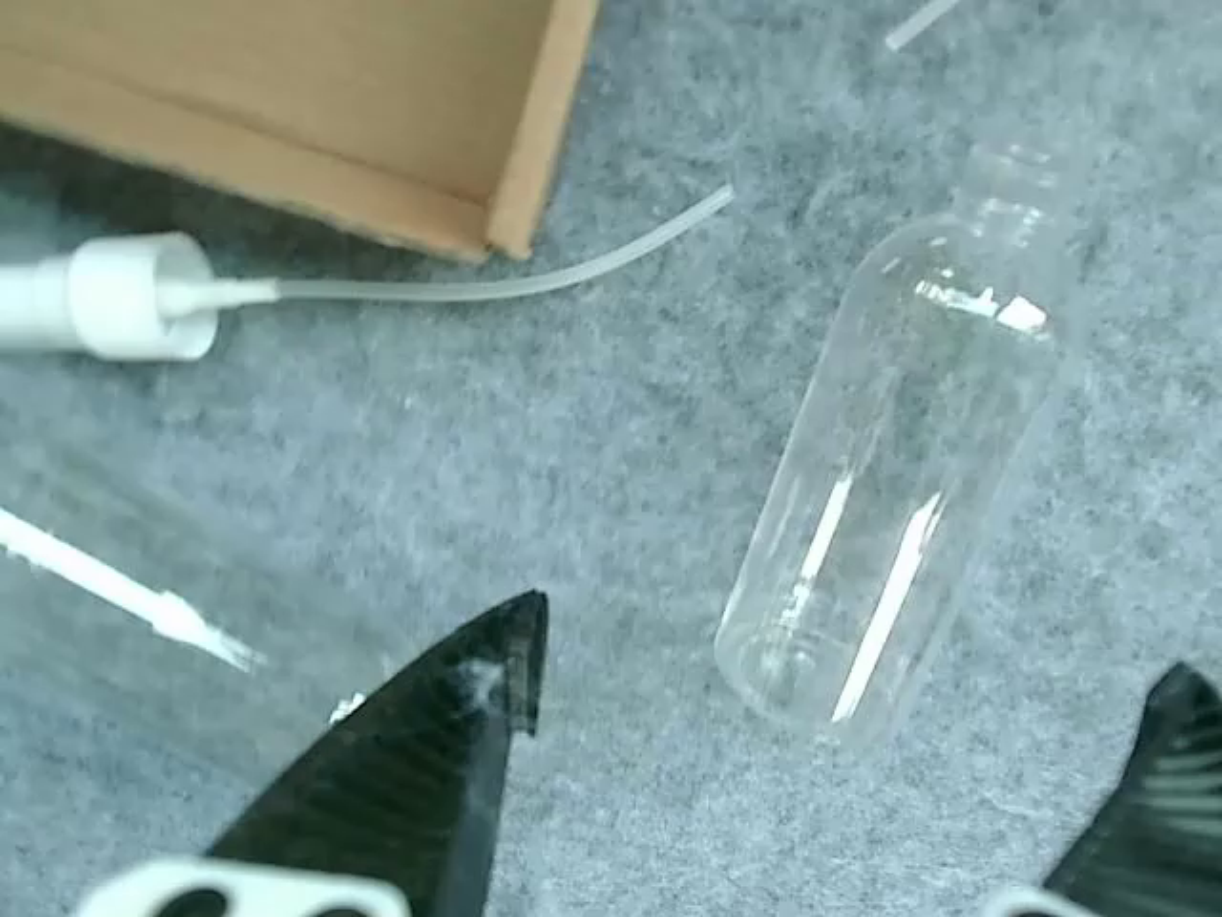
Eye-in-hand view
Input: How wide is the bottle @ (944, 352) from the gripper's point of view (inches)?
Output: Probably around 1.8in.
